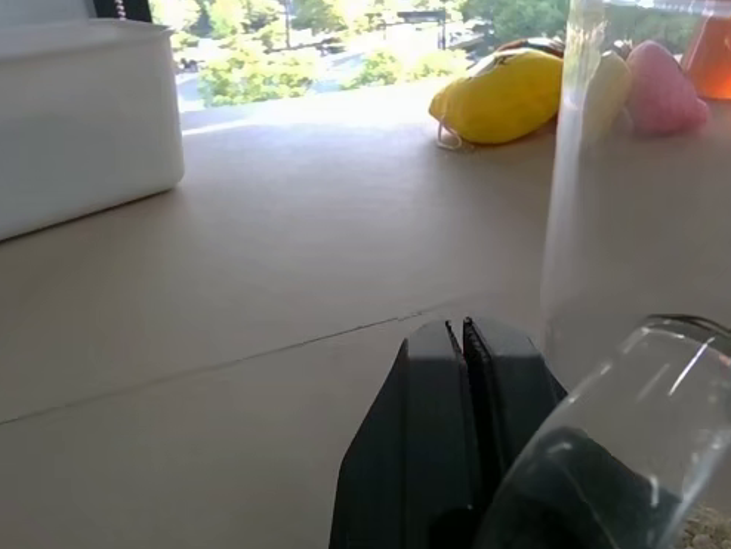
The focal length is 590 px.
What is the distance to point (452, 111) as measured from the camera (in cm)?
42.2

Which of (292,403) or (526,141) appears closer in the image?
(292,403)

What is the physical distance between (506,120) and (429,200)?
107 mm

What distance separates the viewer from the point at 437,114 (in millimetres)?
442

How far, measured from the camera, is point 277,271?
0.288m

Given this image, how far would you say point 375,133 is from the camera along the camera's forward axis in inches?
19.11

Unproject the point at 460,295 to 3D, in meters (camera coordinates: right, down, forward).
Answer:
(0.042, 0.009, 0.248)

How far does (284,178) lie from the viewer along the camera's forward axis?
0.405m

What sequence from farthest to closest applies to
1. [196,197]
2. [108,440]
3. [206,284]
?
1. [196,197]
2. [206,284]
3. [108,440]

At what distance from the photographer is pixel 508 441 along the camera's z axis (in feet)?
0.211

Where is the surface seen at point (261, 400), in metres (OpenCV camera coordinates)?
(-0.036, 0.044, 0.202)

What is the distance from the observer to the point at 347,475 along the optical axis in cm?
6.4

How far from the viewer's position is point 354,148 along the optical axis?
17.79 inches

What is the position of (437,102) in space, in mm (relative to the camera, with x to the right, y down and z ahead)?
(55, -130, 440)

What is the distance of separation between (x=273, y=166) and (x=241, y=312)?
19.9 centimetres

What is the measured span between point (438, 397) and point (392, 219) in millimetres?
264

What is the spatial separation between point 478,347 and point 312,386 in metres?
0.133

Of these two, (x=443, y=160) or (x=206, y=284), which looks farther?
(x=443, y=160)

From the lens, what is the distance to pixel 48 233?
0.351m

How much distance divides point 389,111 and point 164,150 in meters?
0.239

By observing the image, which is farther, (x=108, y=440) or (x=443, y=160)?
(x=443, y=160)

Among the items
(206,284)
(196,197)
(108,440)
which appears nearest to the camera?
(108,440)
